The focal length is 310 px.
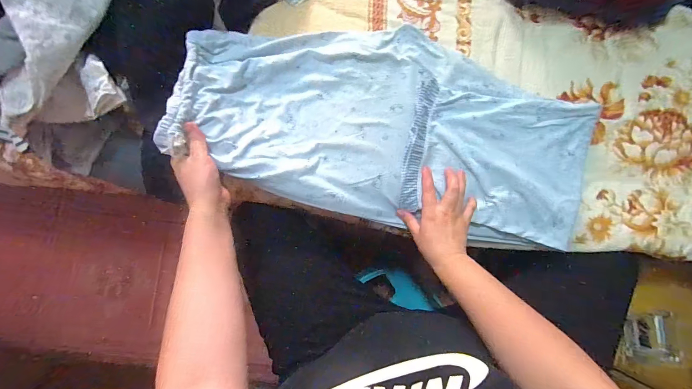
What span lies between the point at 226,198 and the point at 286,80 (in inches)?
8.00

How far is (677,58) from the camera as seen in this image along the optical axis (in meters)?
0.510

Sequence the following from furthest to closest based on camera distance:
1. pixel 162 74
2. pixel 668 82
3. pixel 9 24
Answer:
pixel 668 82, pixel 162 74, pixel 9 24

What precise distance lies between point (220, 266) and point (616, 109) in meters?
0.646

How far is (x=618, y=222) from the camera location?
1.608 feet

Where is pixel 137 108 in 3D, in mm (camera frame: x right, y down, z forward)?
(-306, -126, 455)

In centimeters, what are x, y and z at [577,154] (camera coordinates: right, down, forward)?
(36.1, -6.2, 48.3)

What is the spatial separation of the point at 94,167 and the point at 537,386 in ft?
2.072

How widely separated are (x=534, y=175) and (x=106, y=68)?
621 millimetres

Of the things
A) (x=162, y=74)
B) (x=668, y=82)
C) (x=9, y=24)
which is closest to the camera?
(x=9, y=24)

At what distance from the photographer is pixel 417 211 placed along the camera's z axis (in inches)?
19.39

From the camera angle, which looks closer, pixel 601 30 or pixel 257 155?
pixel 257 155

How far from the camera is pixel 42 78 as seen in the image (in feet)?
1.180

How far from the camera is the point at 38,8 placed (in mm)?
346

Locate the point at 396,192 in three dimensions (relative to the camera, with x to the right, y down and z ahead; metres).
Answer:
(0.080, -0.003, 0.488)

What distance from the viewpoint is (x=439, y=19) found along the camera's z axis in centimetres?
50.4

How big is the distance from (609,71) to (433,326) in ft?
1.676

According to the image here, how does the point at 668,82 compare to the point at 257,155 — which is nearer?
the point at 257,155

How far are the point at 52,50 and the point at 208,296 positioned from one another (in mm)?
338

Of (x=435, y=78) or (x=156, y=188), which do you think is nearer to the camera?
(x=435, y=78)

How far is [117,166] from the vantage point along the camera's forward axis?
1.598 ft

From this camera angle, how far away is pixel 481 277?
40.8 cm

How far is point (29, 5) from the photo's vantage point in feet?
1.120
